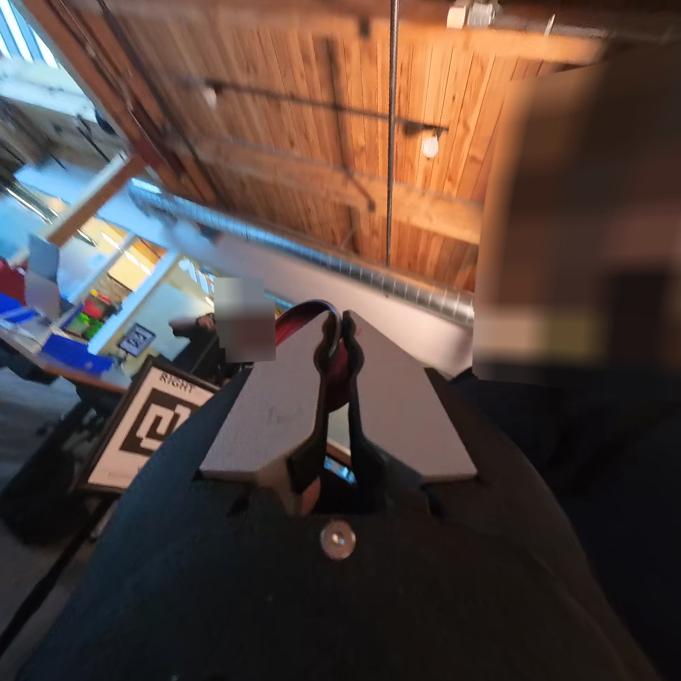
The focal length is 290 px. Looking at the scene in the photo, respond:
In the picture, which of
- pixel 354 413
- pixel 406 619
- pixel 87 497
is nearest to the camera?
pixel 406 619

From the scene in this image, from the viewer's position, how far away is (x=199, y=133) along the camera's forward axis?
359.0 cm

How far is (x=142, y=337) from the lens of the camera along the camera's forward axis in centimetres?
313.6

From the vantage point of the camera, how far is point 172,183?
4026mm

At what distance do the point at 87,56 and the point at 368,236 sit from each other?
3.337 metres

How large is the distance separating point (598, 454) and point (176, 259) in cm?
547.5

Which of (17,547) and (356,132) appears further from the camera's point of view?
(356,132)

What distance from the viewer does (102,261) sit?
190.33 inches

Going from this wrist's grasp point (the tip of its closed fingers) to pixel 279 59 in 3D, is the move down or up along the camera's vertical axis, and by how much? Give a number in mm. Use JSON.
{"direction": "up", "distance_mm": 2284}

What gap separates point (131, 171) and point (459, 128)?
382.3 centimetres

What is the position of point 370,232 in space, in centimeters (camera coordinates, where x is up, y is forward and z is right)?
(135.3, 356.7, 37.0)

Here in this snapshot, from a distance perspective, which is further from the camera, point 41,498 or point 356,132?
point 356,132

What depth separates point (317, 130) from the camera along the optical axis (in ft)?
8.937

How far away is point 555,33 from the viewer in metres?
1.271

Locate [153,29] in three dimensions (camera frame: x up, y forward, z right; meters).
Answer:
(2.898, 2.666, -1.746)

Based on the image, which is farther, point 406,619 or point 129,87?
point 129,87

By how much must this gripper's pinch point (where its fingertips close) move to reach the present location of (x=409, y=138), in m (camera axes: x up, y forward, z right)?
(1.641, 2.190, 0.569)

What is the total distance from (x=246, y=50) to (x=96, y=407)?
326.1cm

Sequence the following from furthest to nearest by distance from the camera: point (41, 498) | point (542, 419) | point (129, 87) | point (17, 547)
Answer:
point (129, 87)
point (41, 498)
point (17, 547)
point (542, 419)

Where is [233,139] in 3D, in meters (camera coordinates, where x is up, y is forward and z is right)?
(2.375, 3.383, -1.262)

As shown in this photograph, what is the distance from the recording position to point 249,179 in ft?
12.635

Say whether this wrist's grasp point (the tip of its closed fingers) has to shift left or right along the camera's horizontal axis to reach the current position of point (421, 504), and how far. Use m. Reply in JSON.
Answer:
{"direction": "right", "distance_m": 0.017}

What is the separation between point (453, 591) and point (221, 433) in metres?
0.058

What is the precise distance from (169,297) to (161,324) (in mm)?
467

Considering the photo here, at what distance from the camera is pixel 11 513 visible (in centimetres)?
142.7

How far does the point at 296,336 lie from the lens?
11.2 cm

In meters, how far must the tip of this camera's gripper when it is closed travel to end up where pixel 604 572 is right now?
0.244
